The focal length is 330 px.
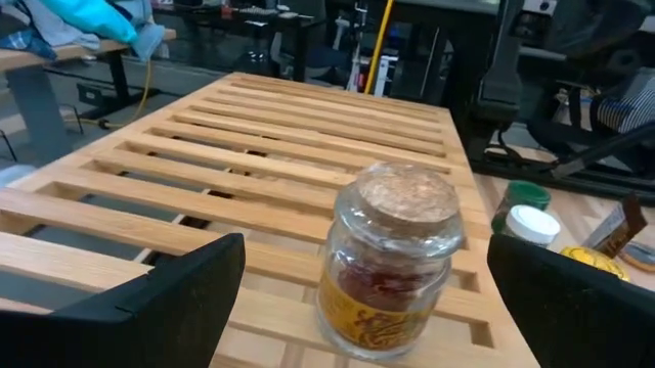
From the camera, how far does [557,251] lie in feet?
1.457

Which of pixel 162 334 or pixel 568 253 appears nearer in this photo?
pixel 162 334

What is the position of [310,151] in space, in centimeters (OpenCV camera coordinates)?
(-1.4, -2.6, 23.8)

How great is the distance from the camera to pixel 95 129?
207.6 cm

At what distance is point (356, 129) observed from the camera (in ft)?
0.939

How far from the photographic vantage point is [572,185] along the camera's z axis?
0.584m

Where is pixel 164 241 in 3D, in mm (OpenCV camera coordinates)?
(-73, 24, 145)

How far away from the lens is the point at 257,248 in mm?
151

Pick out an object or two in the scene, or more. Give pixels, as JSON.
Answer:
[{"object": "small clear jar", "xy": [389, 255]}]

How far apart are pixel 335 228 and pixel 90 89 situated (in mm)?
2903

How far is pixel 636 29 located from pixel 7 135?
2.522 metres

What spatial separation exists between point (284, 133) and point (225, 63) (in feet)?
10.507

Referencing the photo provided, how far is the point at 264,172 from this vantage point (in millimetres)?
208

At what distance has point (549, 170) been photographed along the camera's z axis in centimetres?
59.4

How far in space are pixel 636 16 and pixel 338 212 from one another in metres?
0.352

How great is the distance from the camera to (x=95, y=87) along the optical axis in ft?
7.742

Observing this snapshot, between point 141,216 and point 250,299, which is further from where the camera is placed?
point 141,216

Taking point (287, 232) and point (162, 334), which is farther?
point (287, 232)
